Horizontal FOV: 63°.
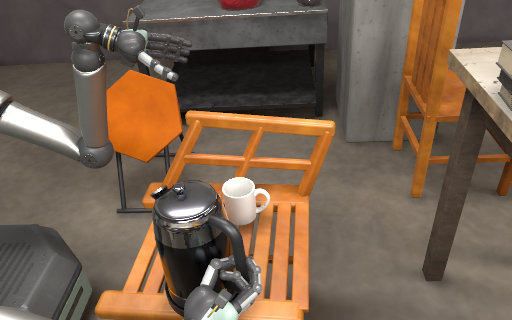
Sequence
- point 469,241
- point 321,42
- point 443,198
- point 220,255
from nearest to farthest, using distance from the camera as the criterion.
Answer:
point 220,255
point 443,198
point 469,241
point 321,42

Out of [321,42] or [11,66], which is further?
[11,66]

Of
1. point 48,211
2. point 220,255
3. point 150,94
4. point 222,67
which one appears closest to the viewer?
point 220,255

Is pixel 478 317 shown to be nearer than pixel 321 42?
Yes

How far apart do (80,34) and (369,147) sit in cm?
143.6

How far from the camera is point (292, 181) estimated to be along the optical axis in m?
1.84

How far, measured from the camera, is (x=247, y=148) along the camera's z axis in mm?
1116

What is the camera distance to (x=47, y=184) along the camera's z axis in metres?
1.95

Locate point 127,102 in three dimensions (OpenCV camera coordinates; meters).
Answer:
(-0.511, -0.229, 1.664)

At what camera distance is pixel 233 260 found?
0.76 m

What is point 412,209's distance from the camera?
5.403 ft

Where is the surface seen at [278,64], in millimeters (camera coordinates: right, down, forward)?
(139, -589, 2583)

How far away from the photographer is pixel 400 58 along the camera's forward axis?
1.78 metres

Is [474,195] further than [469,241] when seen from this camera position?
Yes

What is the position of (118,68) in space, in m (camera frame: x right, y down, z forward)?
(-0.999, -0.665, 3.041)

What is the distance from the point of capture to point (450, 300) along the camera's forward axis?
1.31 metres

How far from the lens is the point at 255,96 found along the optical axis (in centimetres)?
225.5

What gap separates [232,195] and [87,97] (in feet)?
1.44

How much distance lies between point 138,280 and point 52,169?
4.451 feet

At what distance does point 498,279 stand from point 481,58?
0.78 meters

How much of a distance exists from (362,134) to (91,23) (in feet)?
4.58

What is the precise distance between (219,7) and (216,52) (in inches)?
40.60

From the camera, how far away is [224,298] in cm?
62.0
